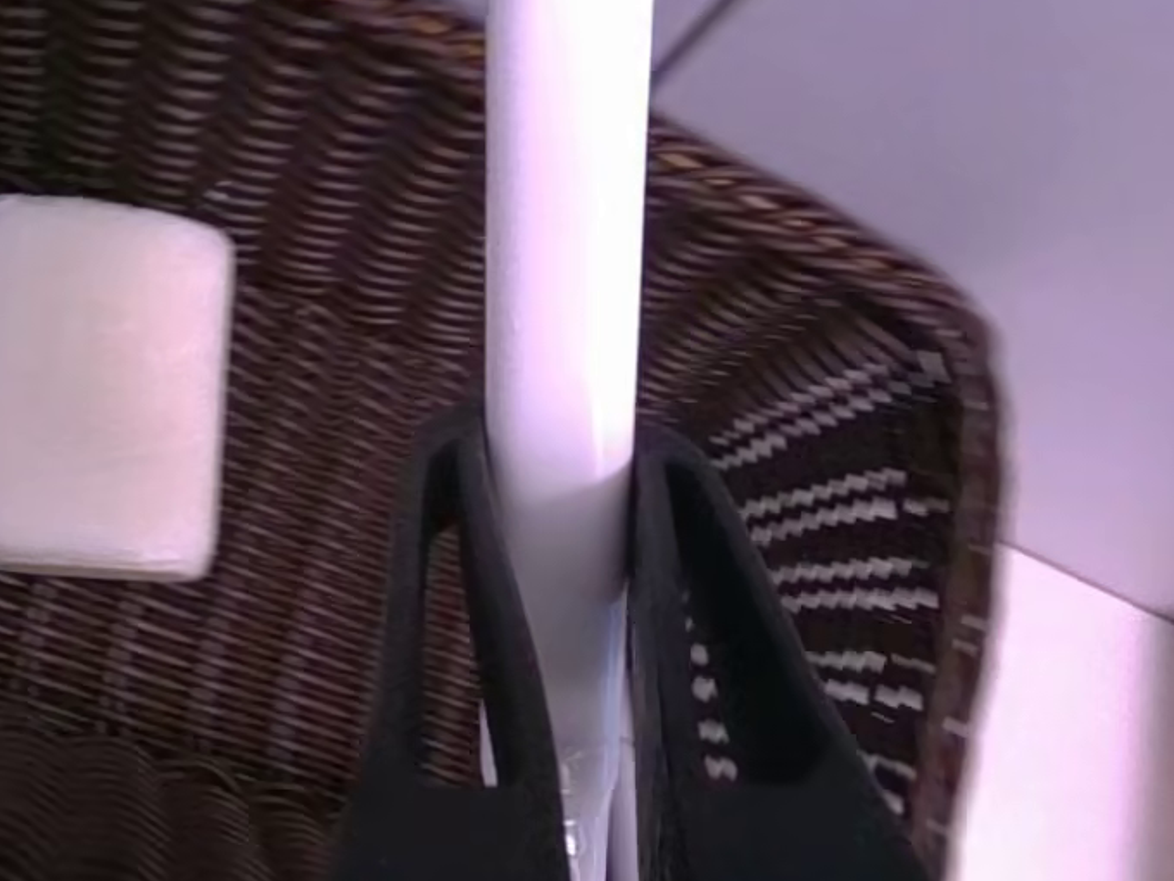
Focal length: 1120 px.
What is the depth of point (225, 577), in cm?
29.0
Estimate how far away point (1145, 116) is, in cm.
22.1
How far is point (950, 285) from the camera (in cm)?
27.7
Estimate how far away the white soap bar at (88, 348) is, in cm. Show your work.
True size ≈ 9.2 cm
Edge pixels: (72, 574), (99, 202)
Apparent size = √((99 - 72)² + (574 - 202)²) = 373 px
Distance from the camera = focal length × true size / apparent size = 1120 × 9.2 / 373 = 27.6 cm
